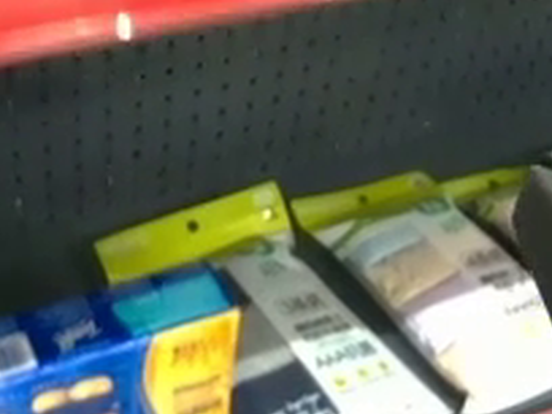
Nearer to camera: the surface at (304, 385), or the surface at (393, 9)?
The surface at (304, 385).
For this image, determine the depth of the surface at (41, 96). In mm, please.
~595 millimeters.
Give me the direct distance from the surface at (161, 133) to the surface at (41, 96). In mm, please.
~104 millimeters.
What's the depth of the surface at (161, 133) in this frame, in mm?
~664 millimeters.
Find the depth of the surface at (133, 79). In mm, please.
~624 millimeters.
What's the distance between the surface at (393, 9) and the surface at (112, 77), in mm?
~226 millimeters.
